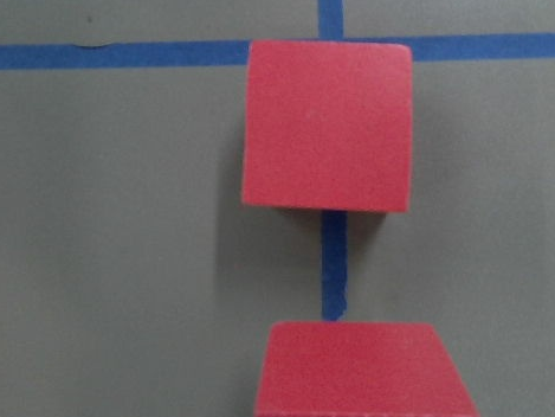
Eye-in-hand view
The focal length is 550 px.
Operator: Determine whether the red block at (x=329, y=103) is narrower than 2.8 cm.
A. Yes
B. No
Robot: B
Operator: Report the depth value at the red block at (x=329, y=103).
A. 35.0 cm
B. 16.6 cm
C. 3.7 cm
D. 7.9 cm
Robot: B
